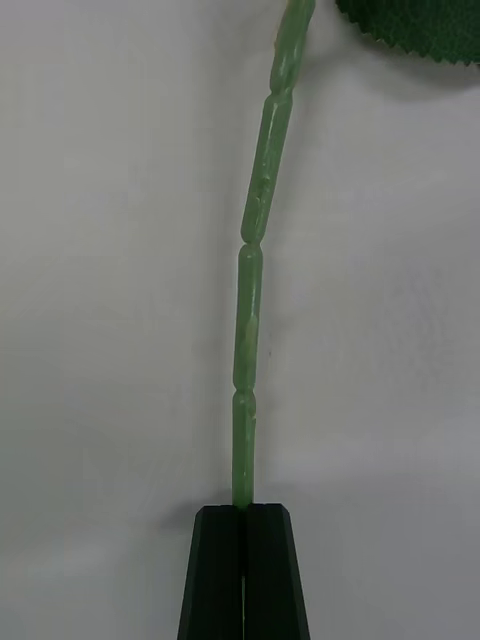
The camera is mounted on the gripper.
Q: i need the depth for the surface at (x=300, y=543)
a) 20.7 cm
b) 63.0 cm
c) 11.8 cm
d) 36.1 cm
A: c
Q: Is the surface at (x=246, y=243) less than 20 cm away from where the picture was taken?
a) Yes
b) No
A: a
Q: Judging from the image, how far is the surface at (x=235, y=463) from the surface at (x=300, y=543)?
a) 3.4 cm
b) 4.8 cm
A: a
Q: How long would a straight line from the surface at (x=144, y=331) to the surface at (x=251, y=145) be?
a) 5.4 cm
b) 1.5 cm
c) 10.3 cm
d) 2.8 cm
A: a
Q: Depth check: which is nearer the camera, the surface at (x=383, y=551) or the surface at (x=255, y=232)?
a) the surface at (x=255, y=232)
b) the surface at (x=383, y=551)
A: a
Q: Report the depth value at the surface at (x=144, y=331).
a) 10.2 cm
b) 90.8 cm
c) 43.8 cm
d) 21.2 cm
A: a
Q: Determine whether the surface at (x=235, y=463) is located at a distance greater than 4.9 cm from the camera.
a) No
b) Yes
A: b
